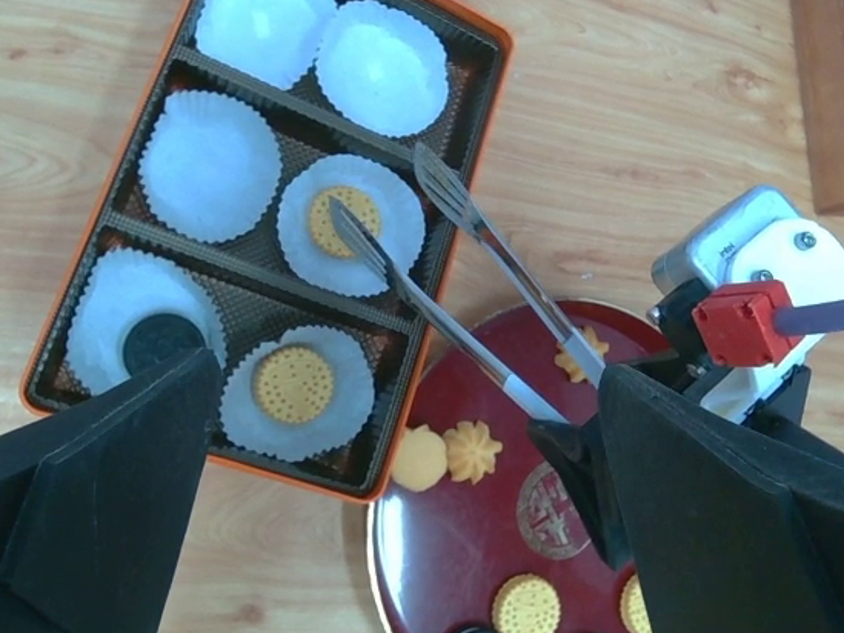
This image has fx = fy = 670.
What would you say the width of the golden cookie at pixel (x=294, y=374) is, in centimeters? Around 4.8 cm, I'd say.
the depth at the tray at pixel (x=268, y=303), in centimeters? That's 41.4 cm.
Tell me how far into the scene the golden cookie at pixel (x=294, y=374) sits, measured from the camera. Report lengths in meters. The depth is 0.410 m.
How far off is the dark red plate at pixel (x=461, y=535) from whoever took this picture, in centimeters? Roughly 44.6 cm.
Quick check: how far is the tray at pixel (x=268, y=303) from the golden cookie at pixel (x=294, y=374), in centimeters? It comes to 4.7 cm.
